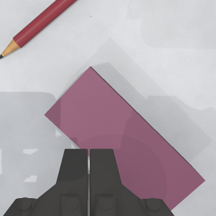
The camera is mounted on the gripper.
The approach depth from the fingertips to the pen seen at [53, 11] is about 142 mm.
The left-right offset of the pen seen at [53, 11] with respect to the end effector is 28 mm left.
